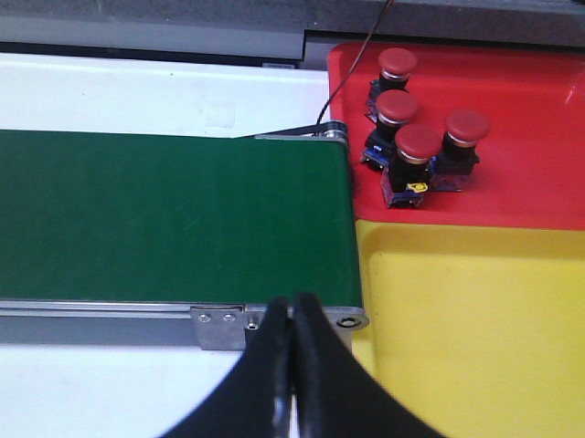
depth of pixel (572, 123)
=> 511 mm
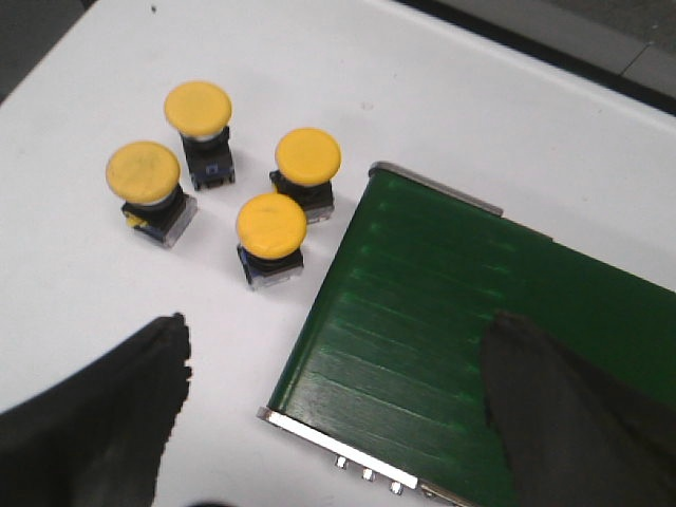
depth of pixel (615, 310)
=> 291 mm
